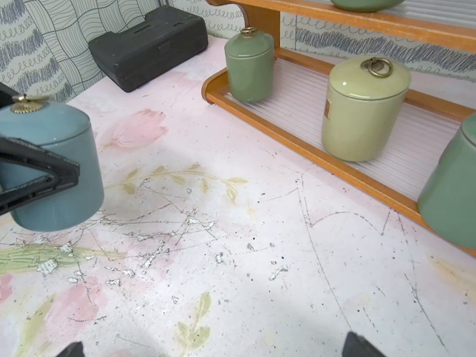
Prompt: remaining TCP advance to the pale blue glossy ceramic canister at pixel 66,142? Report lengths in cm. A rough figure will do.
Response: 12 centimetres

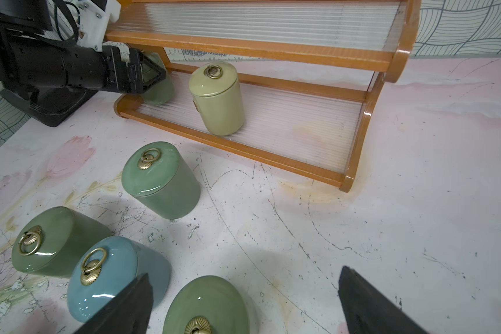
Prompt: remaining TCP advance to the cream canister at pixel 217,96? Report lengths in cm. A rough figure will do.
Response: 24 centimetres

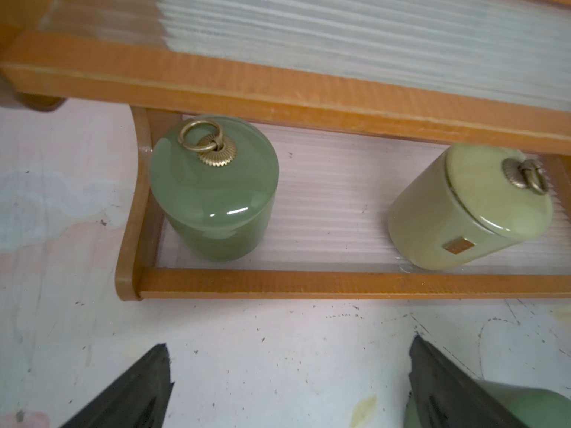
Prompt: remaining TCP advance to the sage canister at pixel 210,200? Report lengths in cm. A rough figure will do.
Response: 6 centimetres

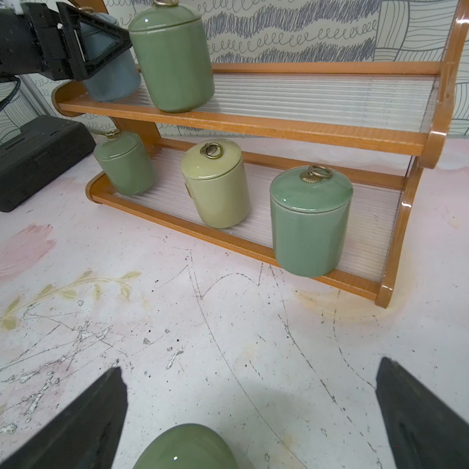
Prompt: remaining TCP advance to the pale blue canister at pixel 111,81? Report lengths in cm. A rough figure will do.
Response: 33 centimetres

